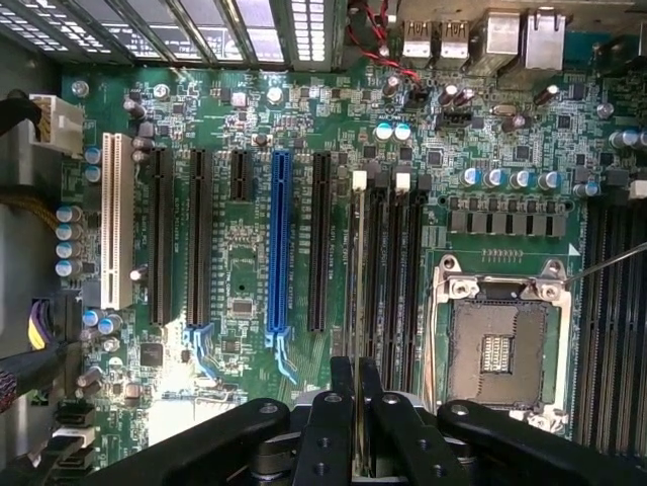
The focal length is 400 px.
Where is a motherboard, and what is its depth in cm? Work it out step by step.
Position in the image: (275, 223)
Edges: (61, 267), (581, 259)
Size in the image = sqrt((581 - 61)^2 + (267 - 259)^2) = 520 px
Physical size ≈ 26.8 cm
Depth = focal length * physical size / size in the image = 400 * 26.8 / 520 = 20.6 cm
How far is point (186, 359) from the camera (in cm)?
21.0
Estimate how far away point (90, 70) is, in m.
0.202
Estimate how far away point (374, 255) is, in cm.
20.5
